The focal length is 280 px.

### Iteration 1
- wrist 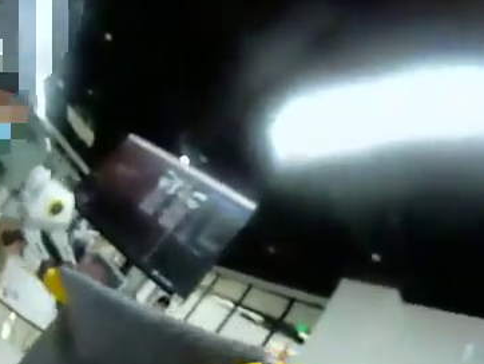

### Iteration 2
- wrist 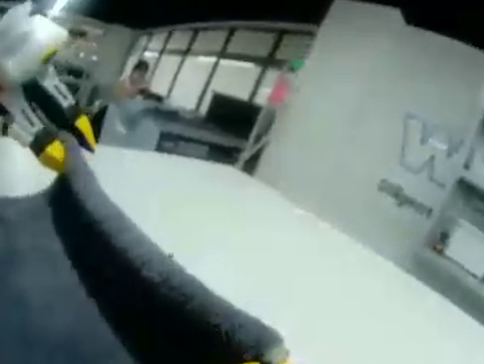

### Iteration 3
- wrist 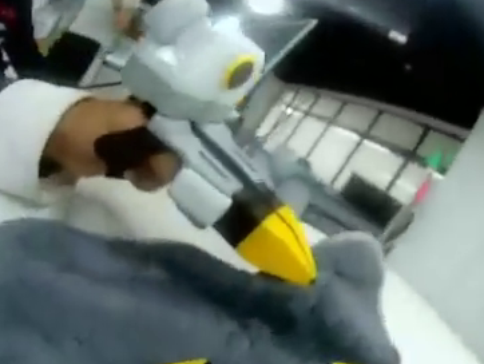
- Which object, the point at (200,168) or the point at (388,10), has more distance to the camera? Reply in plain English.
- the point at (388,10)
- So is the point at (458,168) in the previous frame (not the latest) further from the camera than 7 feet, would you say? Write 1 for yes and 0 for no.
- 0
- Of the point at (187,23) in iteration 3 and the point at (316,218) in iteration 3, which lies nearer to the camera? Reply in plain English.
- It looks like the point at (187,23) in iteration 3 is nearer.
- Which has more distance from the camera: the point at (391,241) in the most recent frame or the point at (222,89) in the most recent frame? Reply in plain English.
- the point at (391,241) in the most recent frame
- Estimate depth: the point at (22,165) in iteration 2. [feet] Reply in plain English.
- Its depth is about 1.3 feet.
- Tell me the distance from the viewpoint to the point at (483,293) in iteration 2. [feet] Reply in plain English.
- Looks like 4.1 feet.
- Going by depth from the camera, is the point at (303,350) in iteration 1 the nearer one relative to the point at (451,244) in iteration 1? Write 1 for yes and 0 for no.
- 0
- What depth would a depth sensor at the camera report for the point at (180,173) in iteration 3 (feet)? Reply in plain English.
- Approximately 0.5 feet.
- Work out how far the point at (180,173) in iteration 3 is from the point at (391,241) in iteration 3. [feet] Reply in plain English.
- I get 8.9 feet.
